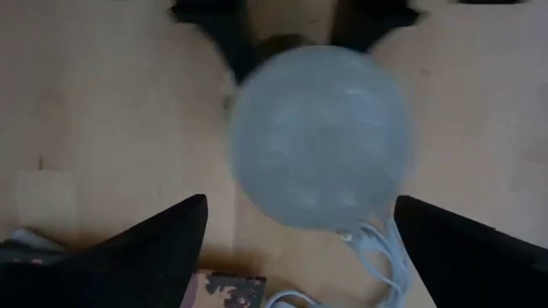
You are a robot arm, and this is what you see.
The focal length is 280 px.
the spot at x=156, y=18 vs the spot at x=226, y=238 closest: spot at x=156, y=18
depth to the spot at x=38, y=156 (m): 0.21
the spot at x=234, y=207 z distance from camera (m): 0.23
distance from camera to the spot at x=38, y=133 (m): 0.20
